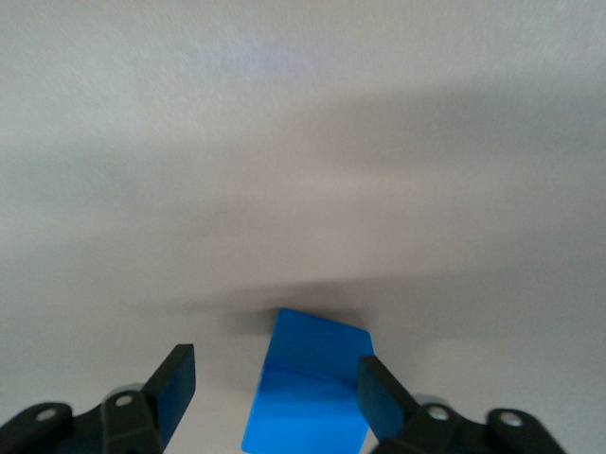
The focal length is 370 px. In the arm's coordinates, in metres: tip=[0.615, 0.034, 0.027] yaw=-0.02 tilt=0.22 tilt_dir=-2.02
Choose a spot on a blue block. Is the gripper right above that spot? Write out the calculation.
Blue block: at (306, 411)
Spot straight below the gripper: (281, 361)
Error right in the picture: about 0.013 m
Error up in the picture: about -0.007 m
Picture right, in the arm's axes = (cos(yaw), sin(yaw)) = (cos(-0.02), sin(-0.02)) = (1.000, -0.020)
Picture up, in the arm's axes = (-sin(yaw), cos(yaw)) = (0.020, 1.000)
Move = error right * picture right + error up * picture up = 0.013 * (1.000, -0.020) + (-0.007) * (0.020, 1.000) = (0.013, -0.007) m
Goal = tip + move = (0.615, 0.034) + (0.013, -0.007) = (0.628, 0.027) m
Distance to move = sqrt(0.013^2 + (-0.007)^2) = 0.015 m
Lined up (within 0.02 m)? 0.015 < 0.02, so yes
